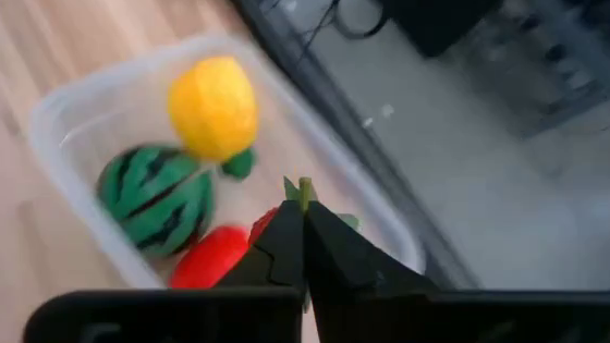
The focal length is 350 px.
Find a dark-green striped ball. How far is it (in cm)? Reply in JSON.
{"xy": [154, 191], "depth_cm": 17.6}
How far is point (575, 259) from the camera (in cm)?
189.2
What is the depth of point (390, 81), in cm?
191.7
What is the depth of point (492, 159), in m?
2.002
